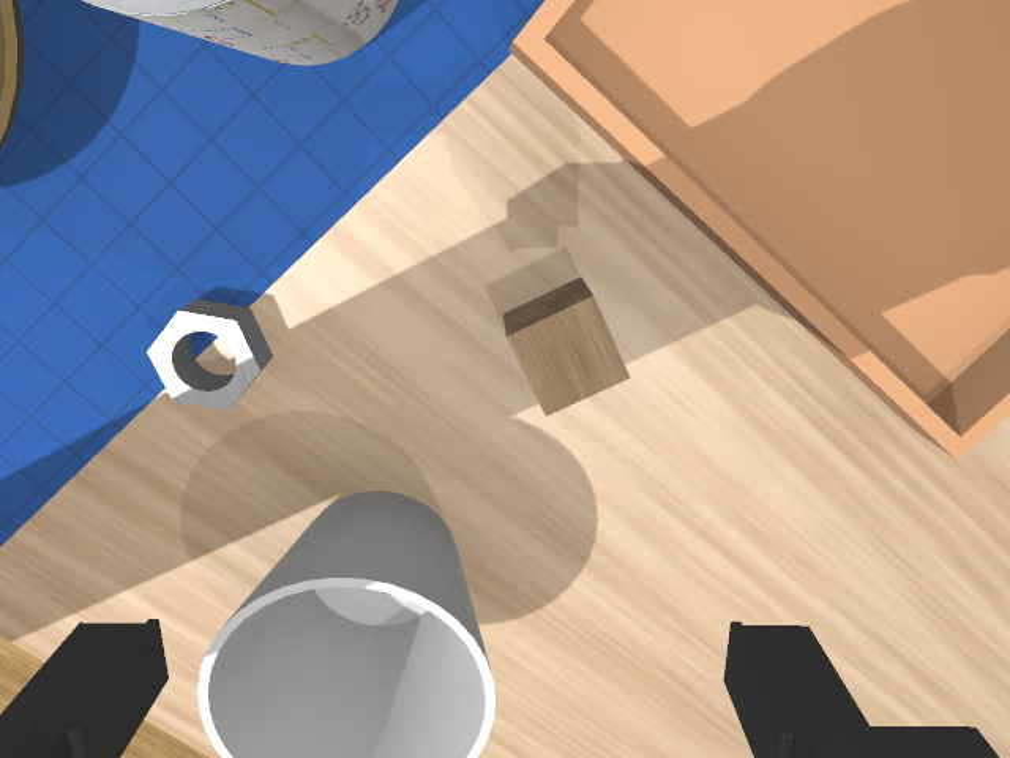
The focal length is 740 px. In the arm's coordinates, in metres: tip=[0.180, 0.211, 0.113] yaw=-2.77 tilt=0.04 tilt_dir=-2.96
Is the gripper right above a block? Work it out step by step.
Block: pixel (564, 346)
Spot straight below the gripper: (462, 377)
Gap right in the picture ≈ 0.033 m
Gap up in the picture ≈ 0.021 m
Picture right, in the arm's axes = (cos(yaw), sin(yaw)) = (cos(-2.77), sin(-2.77)) = (-0.932, -0.363)
Picture up, in the arm's axes = (-sin(yaw), cos(yaw)) = (0.363, -0.932)
Move = gap right · picture right + gap up · picture up = 0.033 · (-0.932, -0.363) + 0.021 · (0.363, -0.932) = (-0.023, -0.032) m
Goal = tip + move = (0.180, 0.211) + (-0.023, -0.032) = (0.157, 0.179) m
Length of the move = √((-0.023)² + (-0.032)²) = 0.039 m
Lined up (within 0.02 m)? 0.039 ≥ 0.02, so no
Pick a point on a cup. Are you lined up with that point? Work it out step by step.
Cup: pixel (354, 645)
Spot straight below the gripper: (462, 377)
Gap right in the picture ≈ -0.043 m
Gap up in the picture ≈ -0.105 m
Picture right, in the arm's axes = (cos(yaw), sin(yaw)) = (cos(-2.77), sin(-2.77)) = (-0.932, -0.363)
Picture up, in the arm's axes = (-sin(yaw), cos(yaw)) = (0.363, -0.932)
Move = gap right · picture right + gap up · picture up = -0.043 · (-0.932, -0.363) + (-0.105) · (0.363, -0.932) = (0.002, 0.113) m
Goal = tip + move = (0.180, 0.211) + (0.002, 0.113) = (0.182, 0.324) m
Length of the move = √(0.002² + 0.113²) = 0.113 m
Lined up (within 0.02 m)? 0.113 ≥ 0.02, so no
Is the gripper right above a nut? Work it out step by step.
Nut: pixel (191, 373)
Spot straight below the gripper: (462, 377)
Gap right in the picture ≈ -0.093 m
Gap up in the picture ≈ 0.005 m
Picture right, in the arm's axes = (cos(yaw), sin(yaw)) = (cos(-2.77), sin(-2.77)) = (-0.932, -0.363)
Picture up, in the arm's axes = (-sin(yaw), cos(yaw)) = (0.363, -0.932)
Move = gap right · picture right + gap up · picture up = -0.093 · (-0.932, -0.363) + 0.005 · (0.363, -0.932) = (0.088, 0.029) m
Goal = tip + move = (0.180, 0.211) + (0.088, 0.029) = (0.268, 0.240) m
Length of the move = √(0.088² + 0.029²) = 0.093 m
Lined up (within 0.02 m)? 0.093 ≥ 0.02, so no
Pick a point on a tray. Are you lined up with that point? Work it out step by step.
Tray: pixel (826, 169)
Spot straight below the gripper: (462, 377)
Gap right in the picture ≈ 0.121 m
Gap up in the picture ≈ 0.074 m
Picture right, in the arm's axes = (cos(yaw), sin(yaw)) = (cos(-2.77), sin(-2.77)) = (-0.932, -0.363)
Picture up, in the arm's axes = (-sin(yaw), cos(yaw)) = (0.363, -0.932)
Move = gap right · picture right + gap up · picture up = 0.121 · (-0.932, -0.363) + 0.074 · (0.363, -0.932) = (-0.086, -0.113) m
Goal = tip + move = (0.180, 0.211) + (-0.086, -0.113) = (0.094, 0.098) m
Length of the move = √((-0.086)² + (-0.113)²) = 0.142 m
Lined up (within 0.02 m)? 0.142 ≥ 0.02, so no
